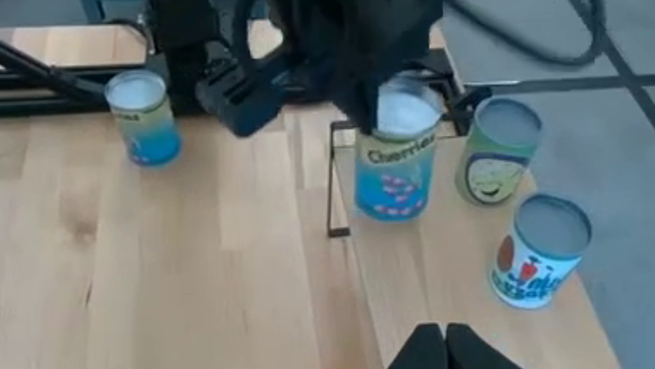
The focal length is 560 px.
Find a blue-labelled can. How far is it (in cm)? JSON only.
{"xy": [393, 169], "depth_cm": 47.4}
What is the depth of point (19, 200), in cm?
66.6
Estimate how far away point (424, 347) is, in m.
0.091
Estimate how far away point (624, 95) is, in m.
2.284
